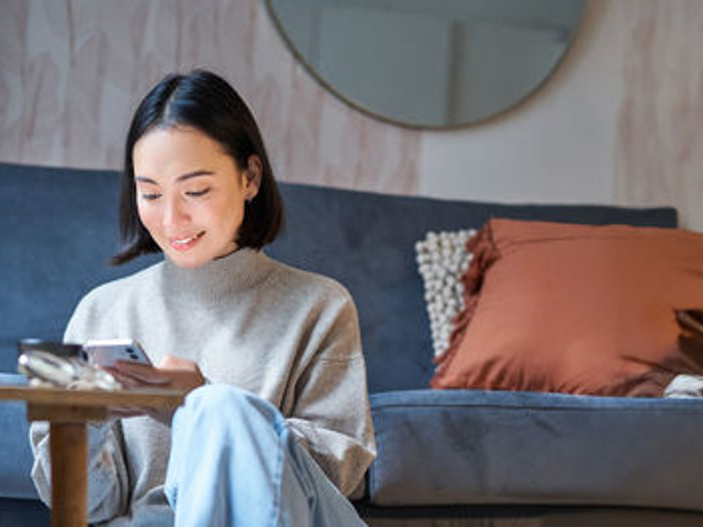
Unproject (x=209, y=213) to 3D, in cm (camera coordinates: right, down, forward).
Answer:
(-16, -6, 143)

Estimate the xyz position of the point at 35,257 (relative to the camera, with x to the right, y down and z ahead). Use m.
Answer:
(-0.57, -0.01, 2.32)

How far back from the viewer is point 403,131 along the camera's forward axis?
2.90 m

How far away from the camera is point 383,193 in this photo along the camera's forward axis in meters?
2.74

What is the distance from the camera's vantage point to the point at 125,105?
9.15 feet

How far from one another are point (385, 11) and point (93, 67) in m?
0.65

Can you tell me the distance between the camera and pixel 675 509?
73.0 inches

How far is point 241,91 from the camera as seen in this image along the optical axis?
9.31 ft

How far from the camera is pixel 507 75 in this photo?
115 inches

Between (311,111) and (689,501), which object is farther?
(311,111)

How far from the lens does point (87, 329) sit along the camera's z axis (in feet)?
5.02

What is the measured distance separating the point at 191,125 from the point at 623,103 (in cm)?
176

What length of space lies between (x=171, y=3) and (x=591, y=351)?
1.24 metres

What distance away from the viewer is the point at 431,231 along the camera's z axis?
2.52m

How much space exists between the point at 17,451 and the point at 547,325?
3.13ft

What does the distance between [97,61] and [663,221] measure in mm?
1264

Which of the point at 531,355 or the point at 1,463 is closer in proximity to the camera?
the point at 1,463

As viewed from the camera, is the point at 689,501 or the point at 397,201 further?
the point at 397,201

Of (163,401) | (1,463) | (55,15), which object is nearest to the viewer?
(163,401)

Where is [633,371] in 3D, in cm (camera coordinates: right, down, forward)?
(49, 19, 219)

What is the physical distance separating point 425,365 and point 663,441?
673 millimetres

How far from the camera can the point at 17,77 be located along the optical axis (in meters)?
2.75

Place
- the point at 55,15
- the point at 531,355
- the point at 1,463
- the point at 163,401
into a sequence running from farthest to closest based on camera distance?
the point at 55,15, the point at 531,355, the point at 1,463, the point at 163,401
